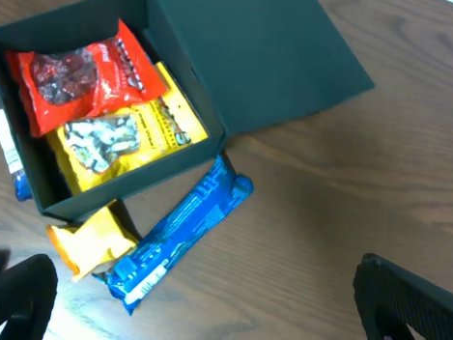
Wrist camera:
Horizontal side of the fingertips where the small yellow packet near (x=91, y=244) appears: left
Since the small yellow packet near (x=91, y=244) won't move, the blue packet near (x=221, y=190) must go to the left in the image to meet it.
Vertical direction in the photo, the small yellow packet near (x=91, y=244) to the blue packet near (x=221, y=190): up.
